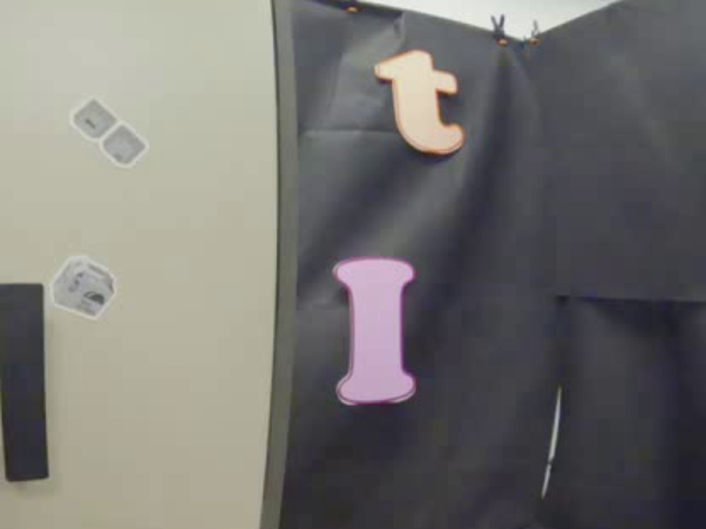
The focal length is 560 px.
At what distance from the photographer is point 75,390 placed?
0.373 m

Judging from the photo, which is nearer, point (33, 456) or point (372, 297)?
point (33, 456)

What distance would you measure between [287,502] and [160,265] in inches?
31.44

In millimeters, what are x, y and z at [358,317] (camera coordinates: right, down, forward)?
(13, 118, 1076)

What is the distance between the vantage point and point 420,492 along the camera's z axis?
1.098 meters

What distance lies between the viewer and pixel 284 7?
499 millimetres

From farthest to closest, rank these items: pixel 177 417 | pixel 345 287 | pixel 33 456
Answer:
pixel 345 287 → pixel 177 417 → pixel 33 456

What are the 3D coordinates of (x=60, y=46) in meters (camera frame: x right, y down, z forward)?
(-0.217, -0.219, 0.373)

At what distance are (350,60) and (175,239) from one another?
88.7cm

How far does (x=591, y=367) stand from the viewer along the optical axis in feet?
3.618

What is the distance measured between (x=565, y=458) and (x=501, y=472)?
163 millimetres

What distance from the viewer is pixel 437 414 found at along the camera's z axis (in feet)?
3.658

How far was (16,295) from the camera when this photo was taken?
13.05 inches

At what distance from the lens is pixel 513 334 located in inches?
46.14

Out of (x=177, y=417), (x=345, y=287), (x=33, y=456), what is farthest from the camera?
(x=345, y=287)

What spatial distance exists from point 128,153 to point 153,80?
0.080m

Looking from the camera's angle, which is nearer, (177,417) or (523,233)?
(177,417)

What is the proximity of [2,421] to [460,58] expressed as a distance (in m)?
1.253

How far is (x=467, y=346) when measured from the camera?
3.746ft

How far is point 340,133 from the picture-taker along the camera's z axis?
111.1 centimetres

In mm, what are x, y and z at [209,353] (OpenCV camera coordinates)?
(-118, 83, 433)

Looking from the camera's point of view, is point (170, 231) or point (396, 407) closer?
point (170, 231)

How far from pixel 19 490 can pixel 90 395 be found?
0.110m
